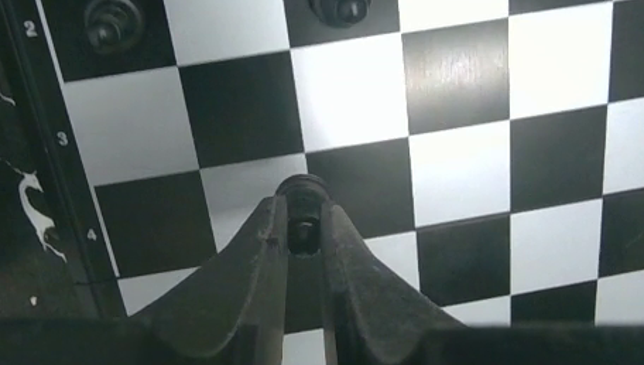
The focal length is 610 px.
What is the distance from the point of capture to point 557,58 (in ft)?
0.592

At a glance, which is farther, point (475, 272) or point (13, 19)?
point (475, 272)

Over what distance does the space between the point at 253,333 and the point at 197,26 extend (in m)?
0.109

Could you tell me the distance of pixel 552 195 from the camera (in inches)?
7.89

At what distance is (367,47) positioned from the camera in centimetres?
17.2

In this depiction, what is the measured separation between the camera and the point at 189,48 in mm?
166

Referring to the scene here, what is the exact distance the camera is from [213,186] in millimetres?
184

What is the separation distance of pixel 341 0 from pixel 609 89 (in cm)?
9.0

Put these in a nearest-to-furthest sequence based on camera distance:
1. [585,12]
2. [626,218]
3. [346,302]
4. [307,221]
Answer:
[346,302] < [307,221] < [585,12] < [626,218]

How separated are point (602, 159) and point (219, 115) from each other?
0.122 meters

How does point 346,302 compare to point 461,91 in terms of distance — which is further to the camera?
point 461,91

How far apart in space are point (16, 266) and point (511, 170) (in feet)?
0.545

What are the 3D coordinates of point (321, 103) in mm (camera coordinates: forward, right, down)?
(177, 0, -23)

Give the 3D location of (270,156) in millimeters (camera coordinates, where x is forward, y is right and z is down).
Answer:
(182, -15, -8)

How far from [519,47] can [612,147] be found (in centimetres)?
4.9

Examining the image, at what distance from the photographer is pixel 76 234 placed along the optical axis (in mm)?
186

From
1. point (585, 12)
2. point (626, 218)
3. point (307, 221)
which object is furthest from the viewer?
point (626, 218)

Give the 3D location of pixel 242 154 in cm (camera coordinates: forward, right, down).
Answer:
(18.1, -2.4, -0.8)

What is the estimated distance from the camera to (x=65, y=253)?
19.0cm

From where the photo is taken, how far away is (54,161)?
175mm

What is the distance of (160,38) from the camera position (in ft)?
0.538

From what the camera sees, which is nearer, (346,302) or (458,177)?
(346,302)

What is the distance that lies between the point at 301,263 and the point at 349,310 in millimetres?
118
